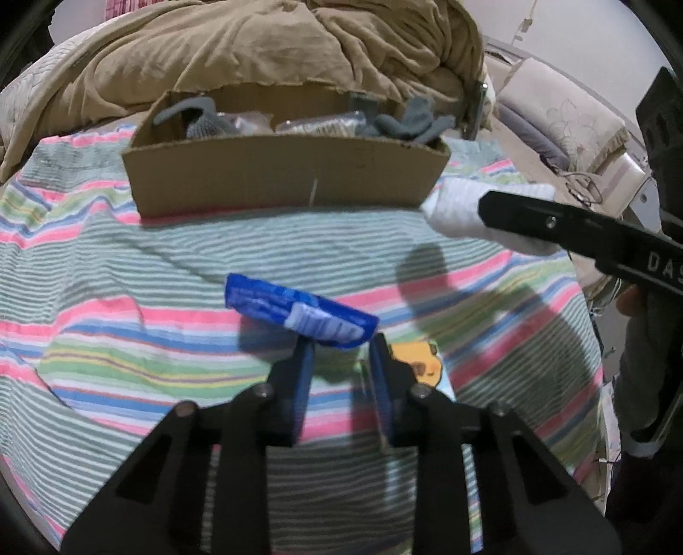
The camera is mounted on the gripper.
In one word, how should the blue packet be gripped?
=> Gently
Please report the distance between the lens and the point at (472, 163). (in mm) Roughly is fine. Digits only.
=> 372
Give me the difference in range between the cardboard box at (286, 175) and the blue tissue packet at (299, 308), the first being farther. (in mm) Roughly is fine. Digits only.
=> 67
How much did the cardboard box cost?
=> Can't tell from a photo.
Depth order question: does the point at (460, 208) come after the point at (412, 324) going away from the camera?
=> no
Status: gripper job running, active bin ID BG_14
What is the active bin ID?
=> The active bin ID is BG_14.
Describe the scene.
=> A striped cloth with pink, blue and green bands covers a bed, with a bunched-up brown blanket behind it. An open cardboard box holding grey fabric items and clear plastic packaging sits on the cloth, and a shiny blue packet is at the tips of black gripper jaws. On the right, another black gripper arm is near a rolled white item.
